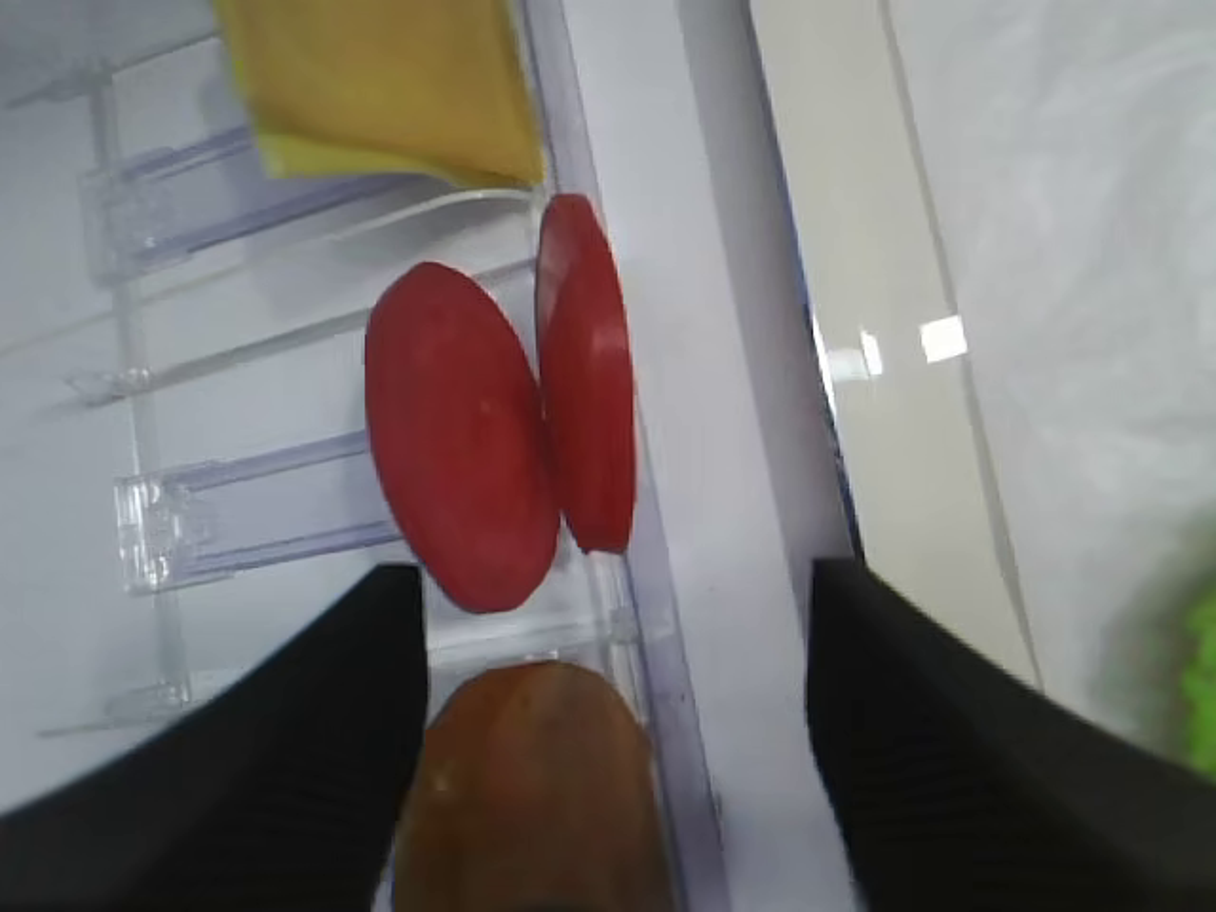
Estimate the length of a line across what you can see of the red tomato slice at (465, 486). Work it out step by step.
Real size: about 8.3 cm
Edge pixels: (430, 262), (486, 611)
Size in the image = sqrt((486 - 430)^2 + (611 - 262)^2) = 353 px
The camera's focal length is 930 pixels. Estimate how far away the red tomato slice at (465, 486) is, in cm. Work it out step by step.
Distance = focal length * real size / size in the image = 930 * 8.3 / 353 = 21.9 cm
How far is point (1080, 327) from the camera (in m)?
0.22
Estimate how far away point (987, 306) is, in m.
0.23
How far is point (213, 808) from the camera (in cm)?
6.6
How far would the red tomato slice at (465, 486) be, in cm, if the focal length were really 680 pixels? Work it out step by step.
Distance = focal length * real size / size in the image = 680 * 8.3 / 353 = 16.0 cm
